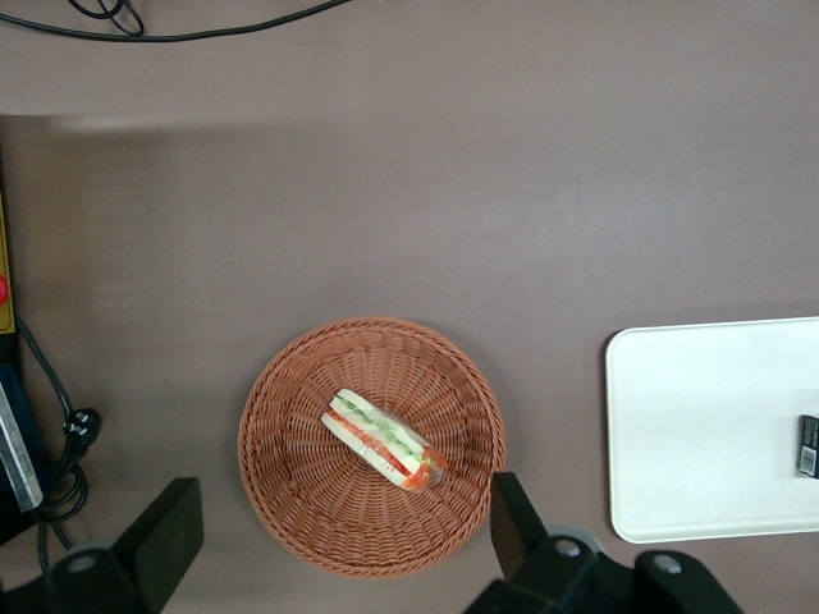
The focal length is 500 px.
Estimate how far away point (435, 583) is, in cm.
60.7
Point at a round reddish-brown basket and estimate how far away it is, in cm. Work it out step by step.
Location: (294, 385)
Edges: (332, 571), (409, 322)
Apparent size = sqrt((409 - 332)**2 + (571 - 322)**2) = 261 px
Actual size ~ 28.9 cm
Depth = focal length * actual size / apparent size = 500 * 28.9 / 261 = 55.4 cm
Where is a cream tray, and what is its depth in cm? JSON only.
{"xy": [703, 435], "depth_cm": 60.3}
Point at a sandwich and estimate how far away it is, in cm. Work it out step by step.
Location: (385, 440)
Edges: (367, 462), (400, 421)
Apparent size = sqrt((400 - 367)**2 + (462 - 421)**2) = 53 px
Actual size ~ 5.2 cm
Depth = focal length * actual size / apparent size = 500 * 5.2 / 53 = 49.1 cm
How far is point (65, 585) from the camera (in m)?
0.09
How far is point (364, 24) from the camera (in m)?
0.57
